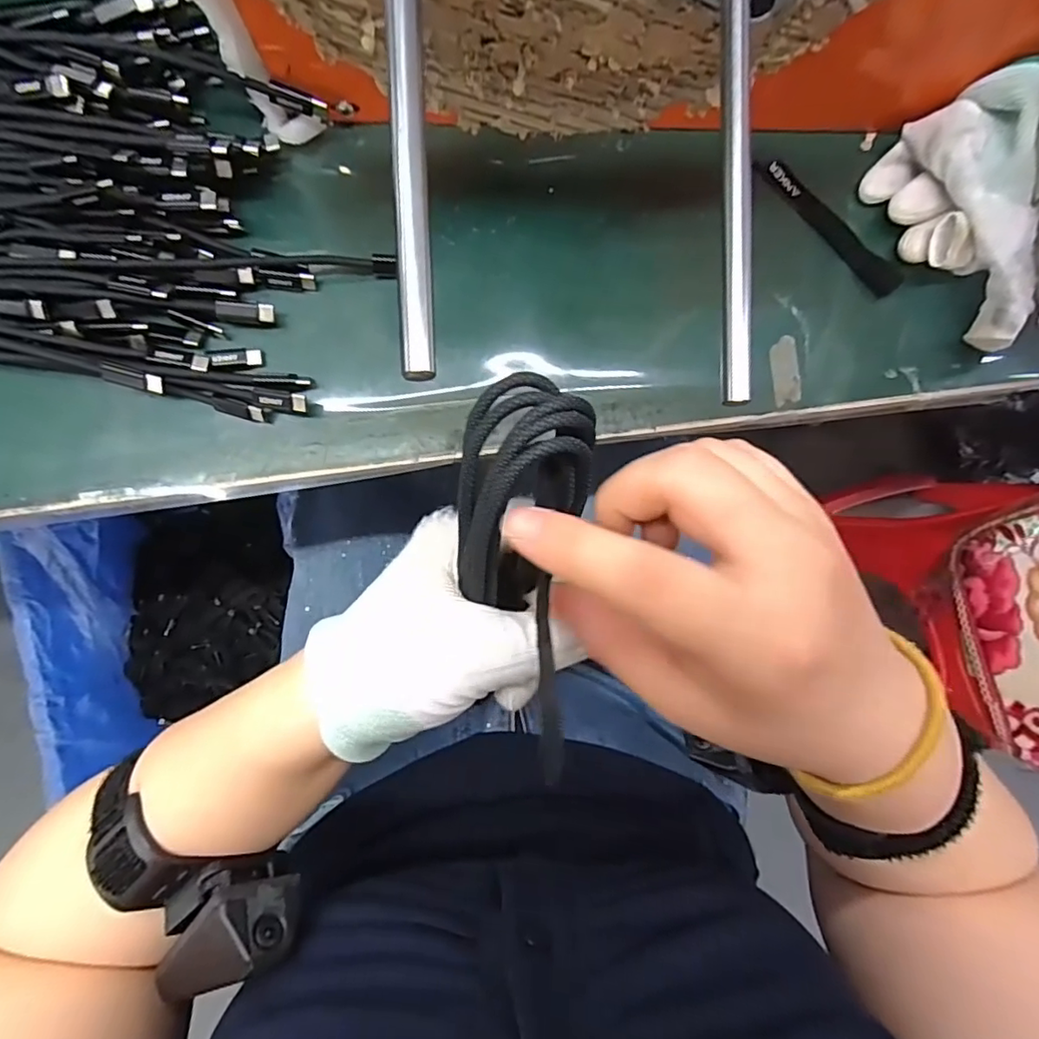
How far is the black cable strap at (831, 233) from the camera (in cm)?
29.7
